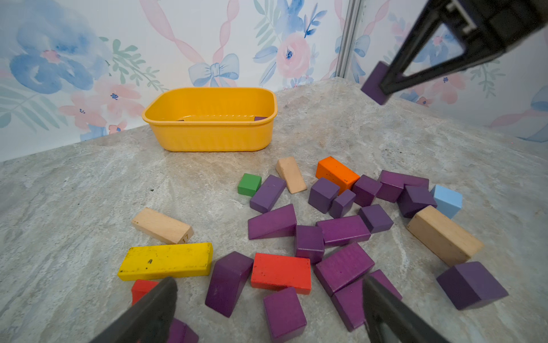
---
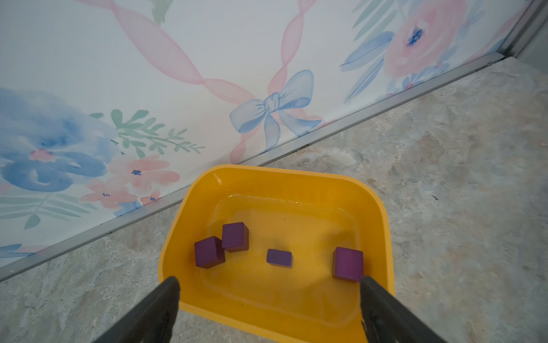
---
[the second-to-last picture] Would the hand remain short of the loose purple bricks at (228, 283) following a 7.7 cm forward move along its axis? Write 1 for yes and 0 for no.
0
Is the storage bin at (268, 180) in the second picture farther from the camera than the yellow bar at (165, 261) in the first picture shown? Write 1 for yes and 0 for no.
1
